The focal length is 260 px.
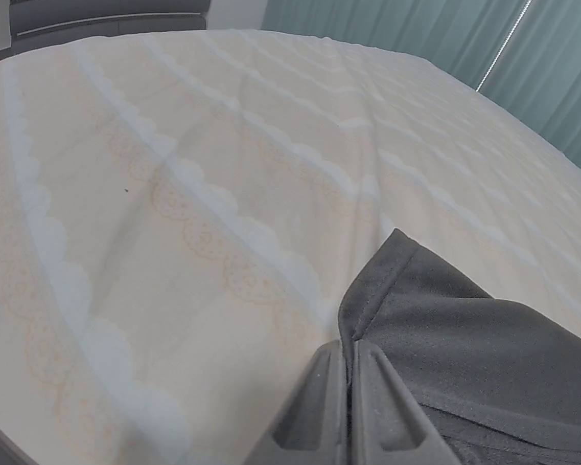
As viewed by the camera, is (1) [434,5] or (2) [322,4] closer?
(1) [434,5]

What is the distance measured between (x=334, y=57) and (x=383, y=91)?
131 mm

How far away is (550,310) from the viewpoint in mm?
135

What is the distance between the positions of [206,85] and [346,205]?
0.180 metres

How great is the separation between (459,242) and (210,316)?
0.163 m

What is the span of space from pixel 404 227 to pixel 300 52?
1.241ft

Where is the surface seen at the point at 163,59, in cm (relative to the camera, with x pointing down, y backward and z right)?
(-17.6, -24.1, -14.3)

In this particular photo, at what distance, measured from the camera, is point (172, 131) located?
167 millimetres

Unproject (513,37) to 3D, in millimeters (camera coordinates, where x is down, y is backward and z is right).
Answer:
(-986, -808, 1077)

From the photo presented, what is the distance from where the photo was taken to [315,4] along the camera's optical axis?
145.5 centimetres

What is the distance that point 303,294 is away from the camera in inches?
4.51

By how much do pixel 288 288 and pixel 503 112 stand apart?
1.111 meters

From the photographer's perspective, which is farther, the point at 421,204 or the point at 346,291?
the point at 421,204

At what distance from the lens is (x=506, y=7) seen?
74.9 centimetres

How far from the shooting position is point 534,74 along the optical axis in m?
0.824

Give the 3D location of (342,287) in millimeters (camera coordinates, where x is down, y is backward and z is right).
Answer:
(26, -120, 23)

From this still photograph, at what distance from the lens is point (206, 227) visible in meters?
0.125

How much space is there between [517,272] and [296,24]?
7.062 feet

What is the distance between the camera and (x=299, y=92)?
268 millimetres

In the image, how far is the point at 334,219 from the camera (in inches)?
5.84

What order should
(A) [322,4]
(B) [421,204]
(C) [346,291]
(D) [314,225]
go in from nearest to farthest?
(C) [346,291]
(D) [314,225]
(B) [421,204]
(A) [322,4]

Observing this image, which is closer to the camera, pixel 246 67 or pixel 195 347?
pixel 195 347

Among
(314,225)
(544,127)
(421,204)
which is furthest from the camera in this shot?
(544,127)
